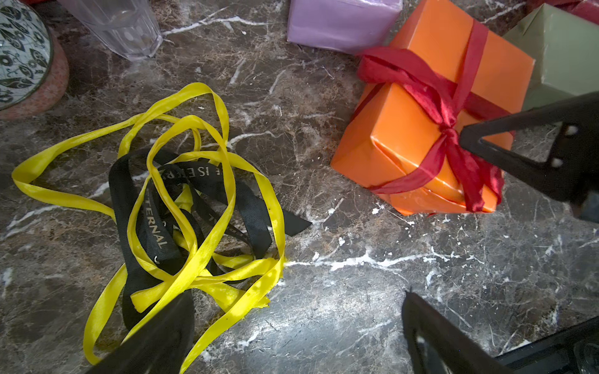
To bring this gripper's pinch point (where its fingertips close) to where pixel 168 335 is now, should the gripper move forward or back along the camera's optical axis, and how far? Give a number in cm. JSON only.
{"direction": "back", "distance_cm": 1.8}

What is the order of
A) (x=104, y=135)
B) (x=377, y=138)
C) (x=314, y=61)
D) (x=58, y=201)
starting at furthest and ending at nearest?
(x=314, y=61) → (x=104, y=135) → (x=58, y=201) → (x=377, y=138)

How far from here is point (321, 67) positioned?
309 mm

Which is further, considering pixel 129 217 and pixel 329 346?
pixel 329 346

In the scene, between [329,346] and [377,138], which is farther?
[329,346]

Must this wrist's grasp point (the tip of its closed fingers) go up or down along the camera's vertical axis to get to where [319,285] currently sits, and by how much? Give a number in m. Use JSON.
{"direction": "down", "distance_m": 0.067}

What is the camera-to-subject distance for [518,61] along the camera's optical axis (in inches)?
8.69

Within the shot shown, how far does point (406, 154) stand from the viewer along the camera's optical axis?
18.6 centimetres

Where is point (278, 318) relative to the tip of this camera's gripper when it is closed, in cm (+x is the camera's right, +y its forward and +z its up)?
(-2.2, 15.9, -9.9)

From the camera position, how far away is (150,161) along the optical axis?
0.680ft

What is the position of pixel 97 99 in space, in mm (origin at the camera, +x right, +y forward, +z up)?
(-241, 254, 100)

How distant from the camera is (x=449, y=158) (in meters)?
0.193

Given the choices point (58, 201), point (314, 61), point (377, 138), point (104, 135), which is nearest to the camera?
point (377, 138)

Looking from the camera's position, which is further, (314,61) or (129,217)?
(314,61)

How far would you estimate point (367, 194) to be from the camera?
0.293 metres

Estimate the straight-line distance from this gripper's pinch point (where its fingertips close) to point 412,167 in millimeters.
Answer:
155

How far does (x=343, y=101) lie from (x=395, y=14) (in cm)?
10.8

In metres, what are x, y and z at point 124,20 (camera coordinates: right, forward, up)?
(-0.179, 0.217, 0.162)

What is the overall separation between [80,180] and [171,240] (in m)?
0.128

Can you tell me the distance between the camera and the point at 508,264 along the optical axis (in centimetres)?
31.5

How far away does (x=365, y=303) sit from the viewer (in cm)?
27.3

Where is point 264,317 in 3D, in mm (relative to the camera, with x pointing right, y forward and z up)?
(-39, 251, -147)

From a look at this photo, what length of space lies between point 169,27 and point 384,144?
0.312 meters

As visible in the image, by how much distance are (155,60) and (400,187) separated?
0.332 m

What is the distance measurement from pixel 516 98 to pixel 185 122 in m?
0.353

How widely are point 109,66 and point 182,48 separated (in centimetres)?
8.9

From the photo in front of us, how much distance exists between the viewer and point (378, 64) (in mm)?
204
